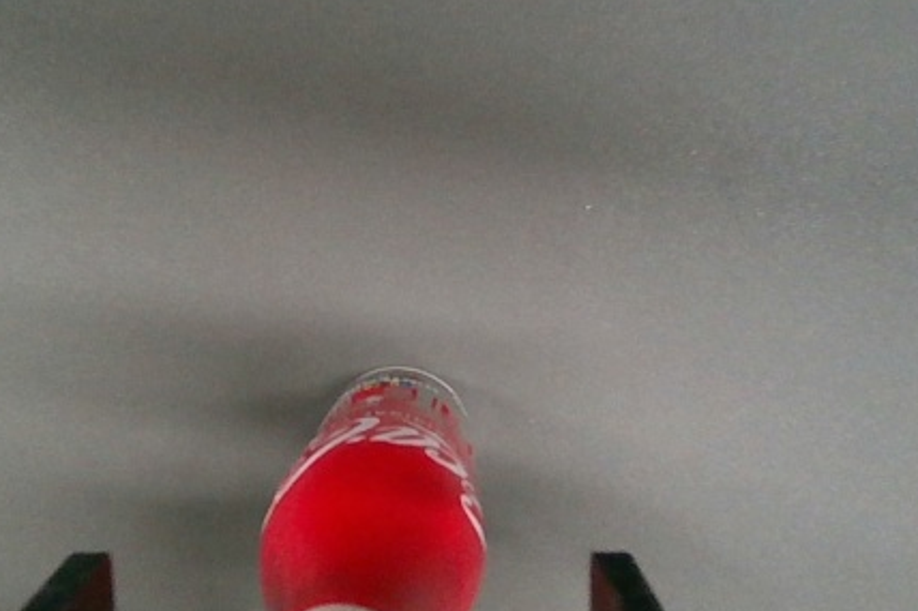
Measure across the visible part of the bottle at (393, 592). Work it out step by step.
Real size ~ 4.3 cm
Edges: (262, 574), (473, 604)
Size in the image = sqrt((473 - 262)**2 + (604 - 574)**2) = 213 px
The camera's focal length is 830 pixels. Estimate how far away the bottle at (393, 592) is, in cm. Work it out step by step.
Distance = focal length * real size / size in the image = 830 * 4.3 / 213 = 16.8 cm
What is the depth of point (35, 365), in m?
0.295
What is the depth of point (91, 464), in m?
0.296
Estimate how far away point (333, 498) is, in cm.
16.4
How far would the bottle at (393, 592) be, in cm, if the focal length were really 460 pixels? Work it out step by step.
Distance = focal length * real size / size in the image = 460 * 4.3 / 213 = 9.3 cm
